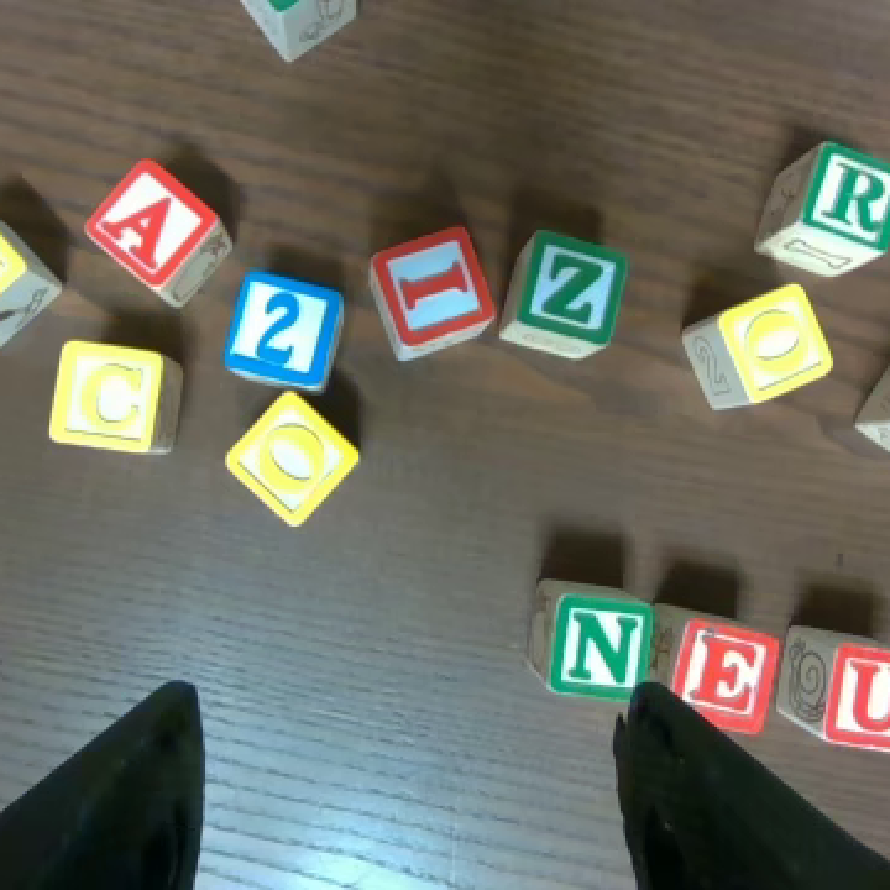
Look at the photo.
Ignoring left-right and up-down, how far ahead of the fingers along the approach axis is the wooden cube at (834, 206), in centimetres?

~18.6 cm.

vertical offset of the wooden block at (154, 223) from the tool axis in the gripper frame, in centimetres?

Up by 2.7 cm.

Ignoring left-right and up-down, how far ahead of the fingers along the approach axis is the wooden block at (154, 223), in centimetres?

~16.9 cm.

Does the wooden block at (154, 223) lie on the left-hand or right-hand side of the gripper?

Left.

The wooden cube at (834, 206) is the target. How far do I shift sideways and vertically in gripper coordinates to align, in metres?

Right by 0.134 m, up by 0.030 m.

